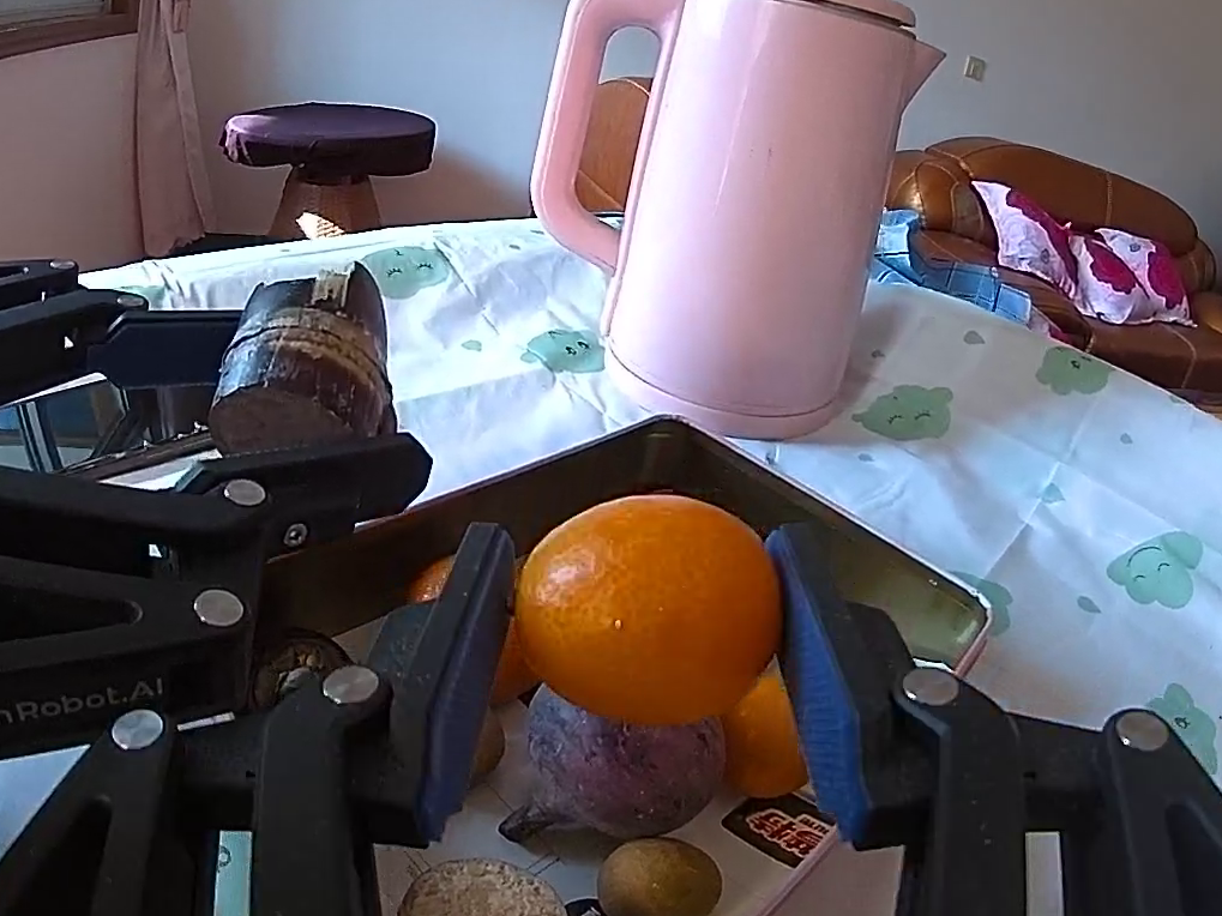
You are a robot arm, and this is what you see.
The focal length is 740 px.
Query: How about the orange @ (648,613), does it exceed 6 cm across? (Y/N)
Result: N
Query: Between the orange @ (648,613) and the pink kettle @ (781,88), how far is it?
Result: 28.0 cm
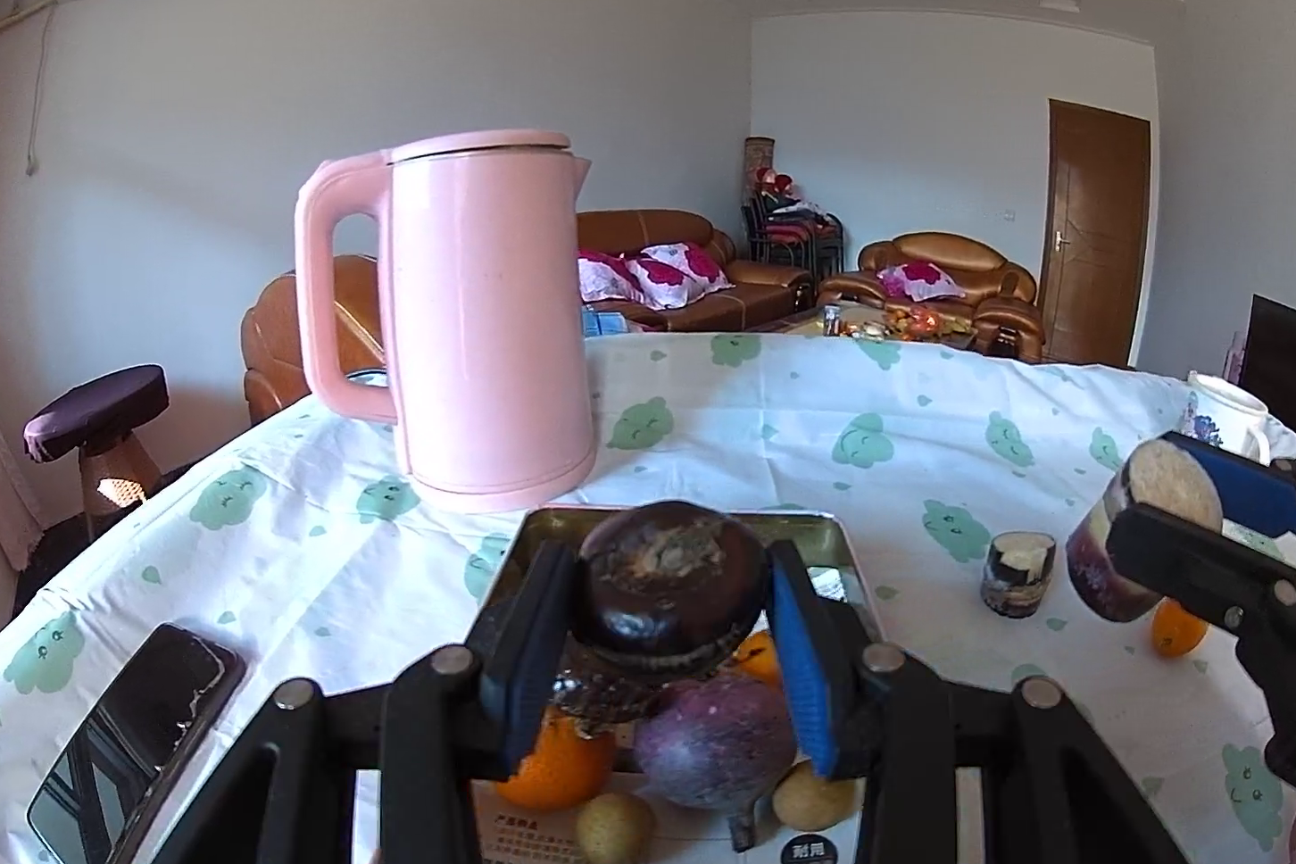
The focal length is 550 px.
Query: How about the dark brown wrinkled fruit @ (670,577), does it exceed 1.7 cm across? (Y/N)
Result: Y
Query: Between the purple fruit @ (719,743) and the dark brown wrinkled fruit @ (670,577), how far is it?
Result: 7.1 cm
